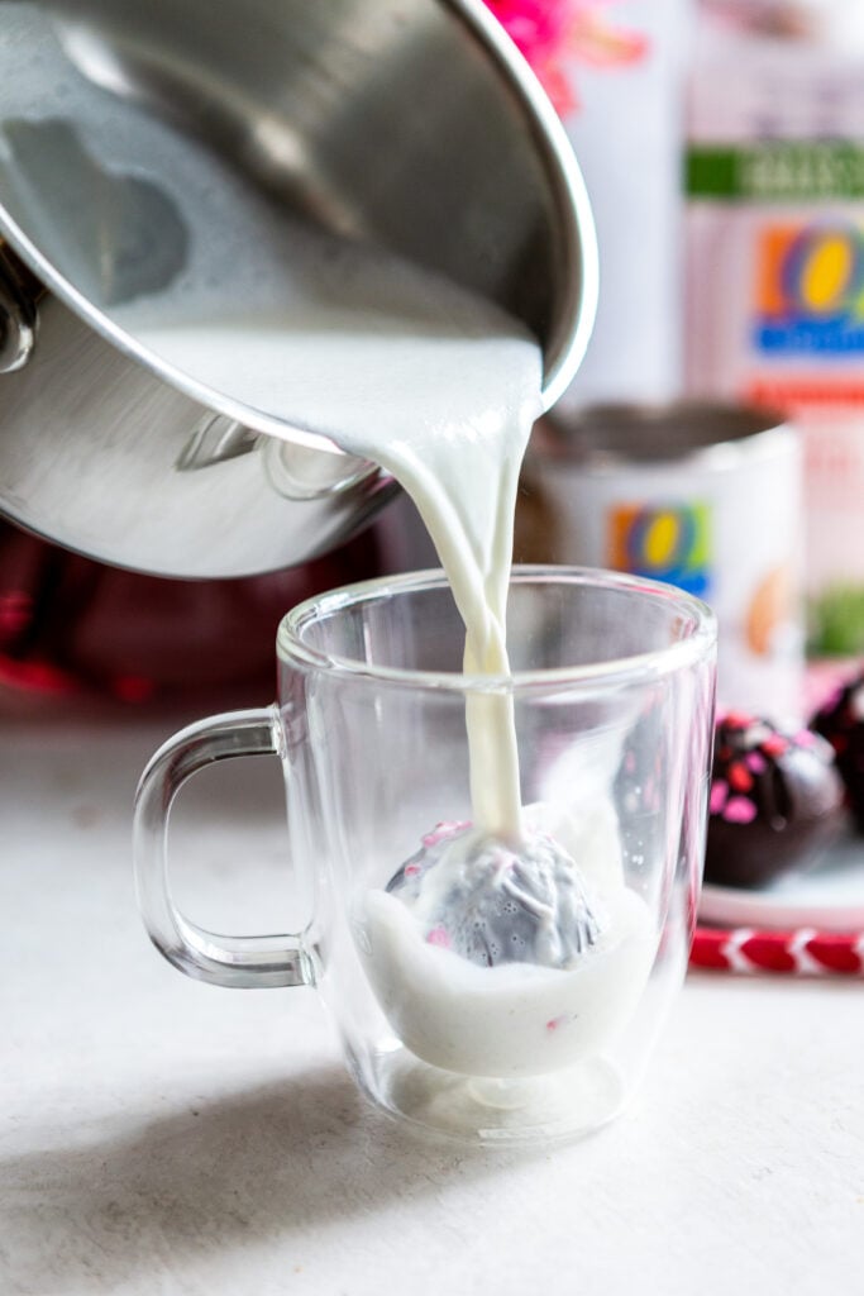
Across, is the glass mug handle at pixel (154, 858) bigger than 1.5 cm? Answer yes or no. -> Yes.
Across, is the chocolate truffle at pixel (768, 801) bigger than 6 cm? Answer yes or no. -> No.
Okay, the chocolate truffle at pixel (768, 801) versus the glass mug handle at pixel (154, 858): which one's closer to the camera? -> The glass mug handle.
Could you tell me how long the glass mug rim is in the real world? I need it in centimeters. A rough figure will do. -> 9 cm.
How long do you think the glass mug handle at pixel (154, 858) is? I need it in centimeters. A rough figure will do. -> 5 cm.
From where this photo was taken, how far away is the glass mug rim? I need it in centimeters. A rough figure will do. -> 52 cm.
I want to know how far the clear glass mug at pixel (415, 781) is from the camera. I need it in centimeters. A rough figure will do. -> 56 cm.
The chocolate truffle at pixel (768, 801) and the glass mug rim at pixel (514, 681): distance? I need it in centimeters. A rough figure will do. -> 15 cm.
